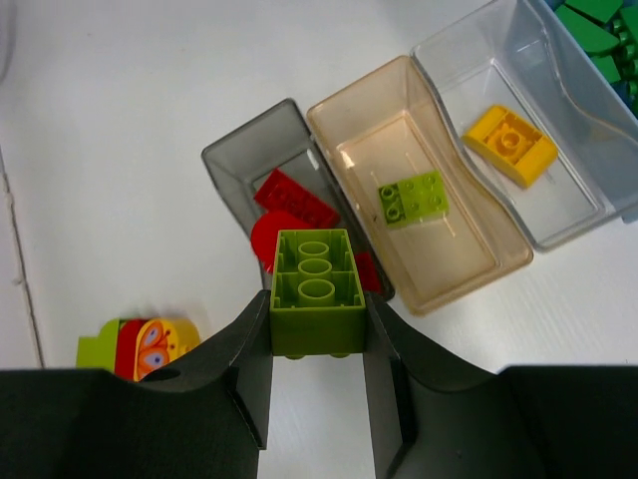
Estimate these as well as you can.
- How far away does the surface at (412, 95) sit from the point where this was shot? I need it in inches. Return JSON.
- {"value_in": 11.5}
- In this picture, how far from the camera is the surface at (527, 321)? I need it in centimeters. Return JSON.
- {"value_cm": 27.9}
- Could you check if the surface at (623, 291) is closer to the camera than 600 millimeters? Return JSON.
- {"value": true}
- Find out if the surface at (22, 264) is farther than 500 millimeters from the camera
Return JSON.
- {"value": false}
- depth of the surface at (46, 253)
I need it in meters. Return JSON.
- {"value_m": 0.387}
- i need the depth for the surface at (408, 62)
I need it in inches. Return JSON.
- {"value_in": 10.4}
